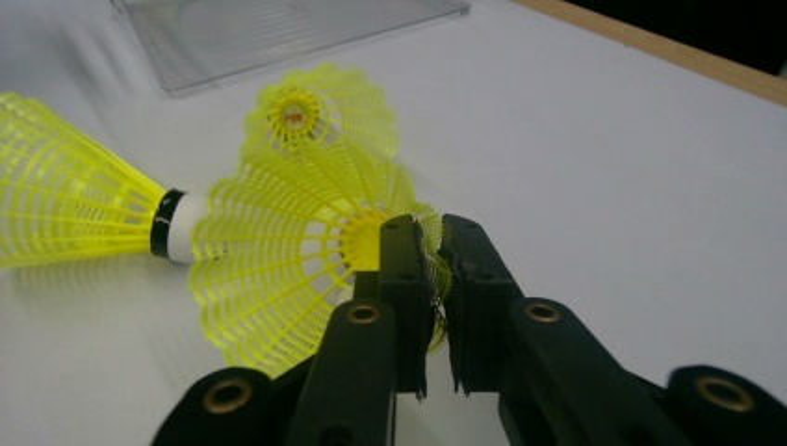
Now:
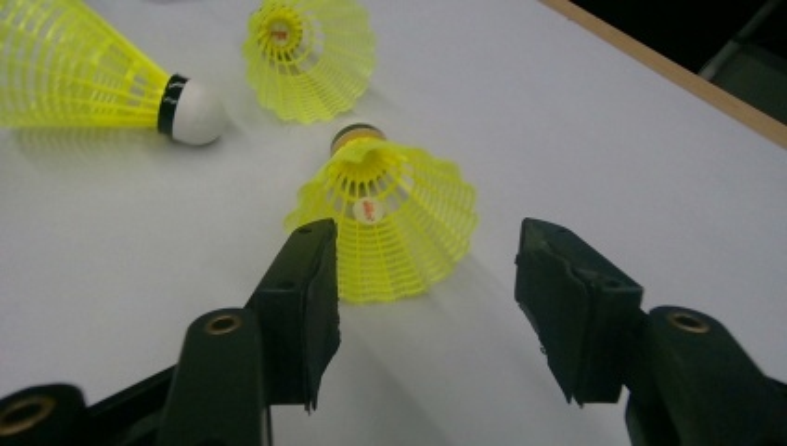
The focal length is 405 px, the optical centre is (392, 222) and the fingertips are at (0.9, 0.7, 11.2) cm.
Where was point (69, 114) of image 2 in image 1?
[56, 252]
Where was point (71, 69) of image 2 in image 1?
[49, 209]
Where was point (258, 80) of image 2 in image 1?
[271, 174]
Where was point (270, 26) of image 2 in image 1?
[282, 111]
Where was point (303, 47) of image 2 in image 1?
[320, 128]
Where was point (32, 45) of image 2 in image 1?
[4, 190]
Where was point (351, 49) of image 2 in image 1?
[370, 127]
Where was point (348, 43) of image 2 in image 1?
[366, 122]
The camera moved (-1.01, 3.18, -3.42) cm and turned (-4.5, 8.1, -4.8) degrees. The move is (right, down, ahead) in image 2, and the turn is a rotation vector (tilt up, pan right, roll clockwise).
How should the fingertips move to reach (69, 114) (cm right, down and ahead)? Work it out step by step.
Same point in image 1: (56, 252)
Lens distortion: small
With the camera's turn undone = (56, 252) rotated by (4.5, -8.1, 4.8) degrees = (-54, 187)
Shift in x = -54 - 69 = -123 px
Pixels from centre = -54 - 392 = -446 px
Depth = (focal length * move right - pixels from centre * move ahead) / shift = (405 * (-1.01) - (-446) * (-3.42)) / (-123) = (-409.05 - 1525.32) / (-123) = -1934.37 / (-123) = 15.7 cm
Right of the camera: about -12.7 cm
Down from the camera: about -4.3 cm
From the fingertips = (right, down, depth) - fingertips = (-12.7, -4.3, 15.7) - (0.9, 0.7, 11.2) = (-13.6, -5.0, 4.5) cm
Would the fingertips close on that exact spot? no
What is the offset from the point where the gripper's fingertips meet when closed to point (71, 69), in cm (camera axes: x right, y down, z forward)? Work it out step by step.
Same point in image 1: (49, 209)
Lens distortion: small
With the camera's turn undone = (49, 209) rotated by (4.5, -8.1, 4.8) degrees = (-63, 137)
Shift in x = -63 - 71 = -134 px
Pixels from centre = -63 - 392 = -455 px
Depth = (focal length * move right - pixels from centre * move ahead) / shift = (405 * (-1.01) - (-455) * (-3.42)) / (-134) = (-409.05 - 1556.1) / (-134) = -1965.15 / (-134) = 14.7 cm
Right of the camera: about -11.8 cm
Down from the camera: about -5.6 cm
From the fingertips = (right, down, depth) - fingertips = (-11.8, -5.6, 14.7) - (0.9, 0.7, 11.2) = (-12.7, -6.3, 3.5) cm
Would the fingertips close on that exact spot? no
